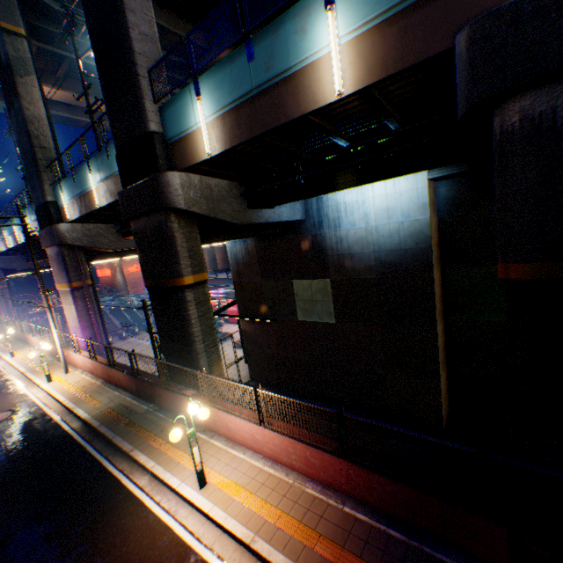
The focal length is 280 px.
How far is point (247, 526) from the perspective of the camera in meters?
6.27

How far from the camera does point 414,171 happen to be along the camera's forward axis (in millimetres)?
10586

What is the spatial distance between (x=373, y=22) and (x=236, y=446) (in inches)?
459

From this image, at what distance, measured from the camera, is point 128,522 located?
23.0 feet

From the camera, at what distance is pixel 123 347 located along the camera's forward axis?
39.9 m

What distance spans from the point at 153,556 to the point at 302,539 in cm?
331

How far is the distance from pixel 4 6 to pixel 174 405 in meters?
26.9

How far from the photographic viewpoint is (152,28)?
1104cm

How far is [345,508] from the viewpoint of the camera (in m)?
6.35

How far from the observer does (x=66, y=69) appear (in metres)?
26.5

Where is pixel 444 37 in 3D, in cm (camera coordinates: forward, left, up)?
(557, -323, 483)

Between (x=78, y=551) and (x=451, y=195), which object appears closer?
(x=78, y=551)

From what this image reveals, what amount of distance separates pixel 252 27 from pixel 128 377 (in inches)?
555

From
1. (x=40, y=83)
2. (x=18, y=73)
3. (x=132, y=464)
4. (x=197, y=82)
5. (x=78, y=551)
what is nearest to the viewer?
(x=78, y=551)

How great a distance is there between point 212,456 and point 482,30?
1154 cm

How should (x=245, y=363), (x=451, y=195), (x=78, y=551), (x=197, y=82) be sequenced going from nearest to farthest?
1. (x=78, y=551)
2. (x=197, y=82)
3. (x=451, y=195)
4. (x=245, y=363)

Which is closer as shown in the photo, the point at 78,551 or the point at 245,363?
the point at 78,551

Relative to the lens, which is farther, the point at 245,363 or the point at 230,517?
the point at 245,363

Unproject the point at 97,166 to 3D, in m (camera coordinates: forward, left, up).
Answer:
(15.28, 10.00, 6.23)

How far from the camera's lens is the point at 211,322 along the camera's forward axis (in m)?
13.0

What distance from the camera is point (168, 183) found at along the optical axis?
10883 millimetres

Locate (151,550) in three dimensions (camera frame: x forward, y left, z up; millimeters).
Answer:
(6285, 2897, -6000)

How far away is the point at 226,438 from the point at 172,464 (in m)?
1.67
